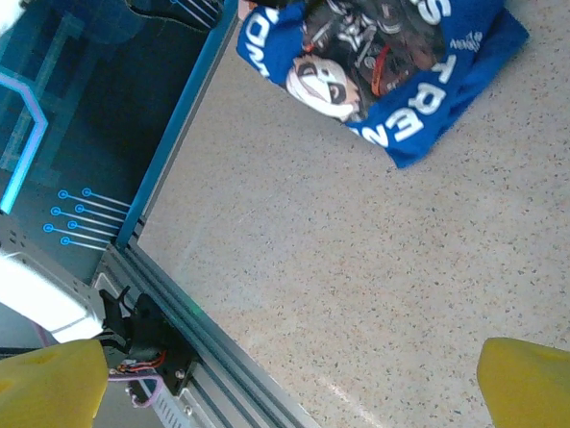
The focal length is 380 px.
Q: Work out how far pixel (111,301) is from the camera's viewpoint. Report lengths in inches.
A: 21.0 inches
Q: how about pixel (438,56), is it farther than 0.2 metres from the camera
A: yes
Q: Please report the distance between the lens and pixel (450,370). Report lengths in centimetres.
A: 32.9 centimetres
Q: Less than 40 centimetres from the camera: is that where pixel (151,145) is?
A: no
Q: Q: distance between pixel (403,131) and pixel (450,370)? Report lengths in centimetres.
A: 23.1 centimetres
